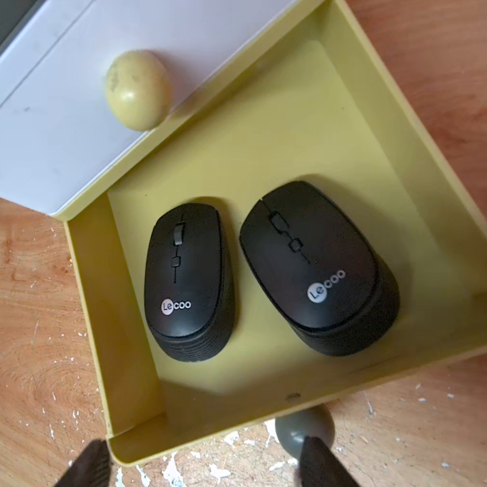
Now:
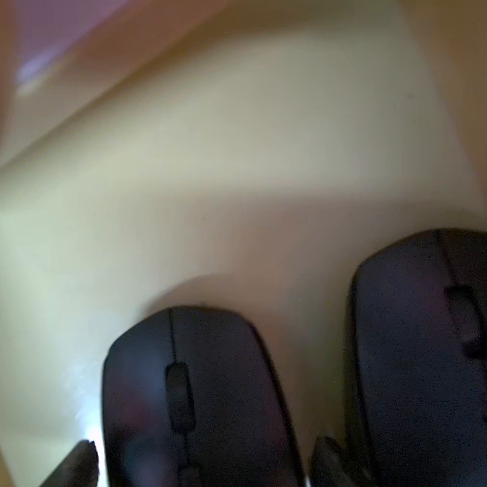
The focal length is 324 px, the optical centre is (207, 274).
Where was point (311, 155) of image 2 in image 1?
[290, 154]
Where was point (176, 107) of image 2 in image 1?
[226, 141]
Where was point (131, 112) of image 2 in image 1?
[206, 146]
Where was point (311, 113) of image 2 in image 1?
[290, 134]
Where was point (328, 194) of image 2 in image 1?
[299, 171]
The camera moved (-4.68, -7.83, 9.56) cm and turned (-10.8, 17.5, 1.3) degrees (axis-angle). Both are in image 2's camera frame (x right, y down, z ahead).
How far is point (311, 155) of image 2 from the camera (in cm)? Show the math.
Match in image 1: (290, 154)
Lens distortion: small, but non-square pixels can throw off triangulation
Estimated depth ≈ 10.9 cm
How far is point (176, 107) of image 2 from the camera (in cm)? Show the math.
Match in image 1: (226, 141)
Lens distortion: small, but non-square pixels can throw off triangulation
Estimated depth ≈ 11.3 cm
